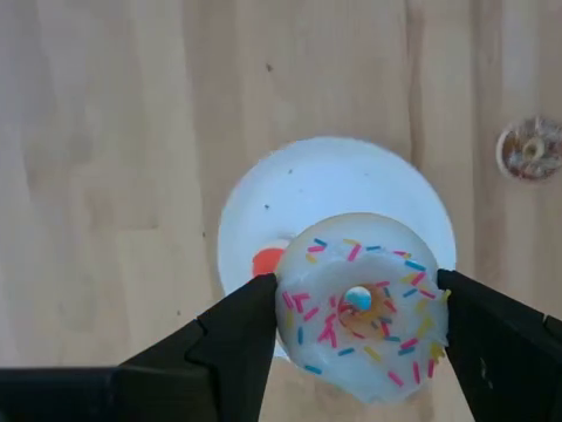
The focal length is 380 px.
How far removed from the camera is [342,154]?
0.298 m

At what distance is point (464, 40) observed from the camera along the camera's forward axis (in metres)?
0.271

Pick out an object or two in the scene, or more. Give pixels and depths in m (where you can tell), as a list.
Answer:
- tiny red donut [266,260]: 0.313 m
- ring [290,311]
- white plate [321,192]: 0.314 m
- tiny pink-white sprinkled donut [364,307]: 0.100 m

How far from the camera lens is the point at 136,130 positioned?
0.352 metres

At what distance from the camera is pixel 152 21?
1.093 feet

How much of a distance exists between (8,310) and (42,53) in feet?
0.862

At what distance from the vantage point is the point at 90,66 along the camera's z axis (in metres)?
0.355

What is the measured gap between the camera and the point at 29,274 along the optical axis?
1.338 feet

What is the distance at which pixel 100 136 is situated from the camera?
0.363m

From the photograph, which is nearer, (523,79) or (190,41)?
(523,79)

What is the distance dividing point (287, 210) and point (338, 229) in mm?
228

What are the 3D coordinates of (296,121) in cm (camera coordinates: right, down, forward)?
(1.4, -7.3, 31.3)

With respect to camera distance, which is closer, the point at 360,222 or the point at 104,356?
the point at 360,222

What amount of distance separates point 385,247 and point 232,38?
0.916ft

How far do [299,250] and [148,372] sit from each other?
5.8cm

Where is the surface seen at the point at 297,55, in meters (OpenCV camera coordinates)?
(0.014, -0.124, 0.305)

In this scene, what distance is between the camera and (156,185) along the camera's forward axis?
355 mm

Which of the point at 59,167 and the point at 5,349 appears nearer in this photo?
the point at 59,167
